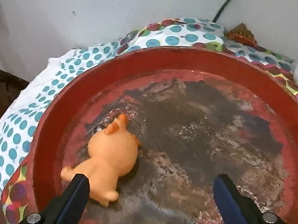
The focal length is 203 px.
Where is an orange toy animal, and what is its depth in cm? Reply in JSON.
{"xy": [110, 160], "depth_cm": 16.9}
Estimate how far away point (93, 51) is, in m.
0.57
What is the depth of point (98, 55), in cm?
56.1
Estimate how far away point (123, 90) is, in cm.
28.5
